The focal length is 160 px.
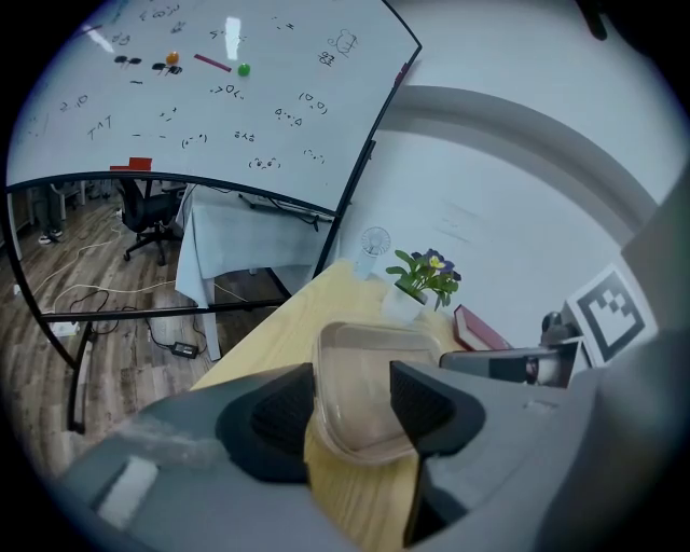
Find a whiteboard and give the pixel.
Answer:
[216,96]

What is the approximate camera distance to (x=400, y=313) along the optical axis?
0.264 m

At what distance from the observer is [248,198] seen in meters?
0.472

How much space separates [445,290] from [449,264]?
4.1cm

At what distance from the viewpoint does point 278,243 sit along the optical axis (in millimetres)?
567

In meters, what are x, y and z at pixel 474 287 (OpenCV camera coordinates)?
(0.456, 0.029, 0.501)

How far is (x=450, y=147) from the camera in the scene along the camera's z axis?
1.578ft

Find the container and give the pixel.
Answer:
[373,355]

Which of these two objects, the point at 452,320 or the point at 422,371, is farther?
the point at 452,320

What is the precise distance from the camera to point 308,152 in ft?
1.322

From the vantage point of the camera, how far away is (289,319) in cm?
20.1

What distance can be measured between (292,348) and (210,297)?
50.7 cm

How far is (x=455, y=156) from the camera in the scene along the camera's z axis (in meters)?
0.477

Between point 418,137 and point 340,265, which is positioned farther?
point 418,137

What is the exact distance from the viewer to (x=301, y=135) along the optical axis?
358mm

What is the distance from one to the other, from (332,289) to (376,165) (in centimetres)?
72.4

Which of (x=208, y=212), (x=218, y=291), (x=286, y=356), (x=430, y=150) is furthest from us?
(x=218, y=291)

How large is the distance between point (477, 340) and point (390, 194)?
25.65 inches

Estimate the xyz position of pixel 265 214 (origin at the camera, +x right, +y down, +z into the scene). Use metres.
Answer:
(-0.276, -0.217, 0.482)
